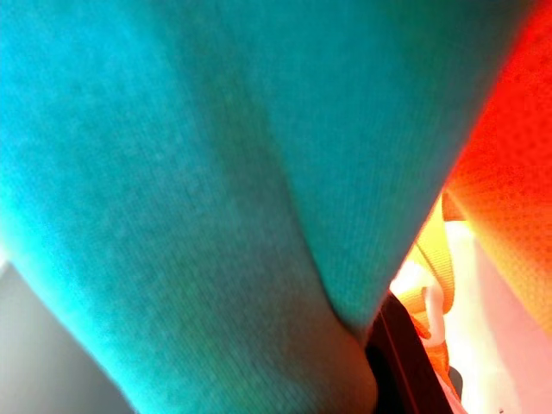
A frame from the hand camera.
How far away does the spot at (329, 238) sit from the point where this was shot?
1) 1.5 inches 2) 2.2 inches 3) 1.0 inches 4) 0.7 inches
2
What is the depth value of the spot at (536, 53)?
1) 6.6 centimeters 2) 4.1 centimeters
1
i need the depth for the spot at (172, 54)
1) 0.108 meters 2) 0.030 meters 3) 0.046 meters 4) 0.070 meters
3
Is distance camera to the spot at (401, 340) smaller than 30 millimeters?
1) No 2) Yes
1
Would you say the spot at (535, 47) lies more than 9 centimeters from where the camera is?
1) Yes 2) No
2
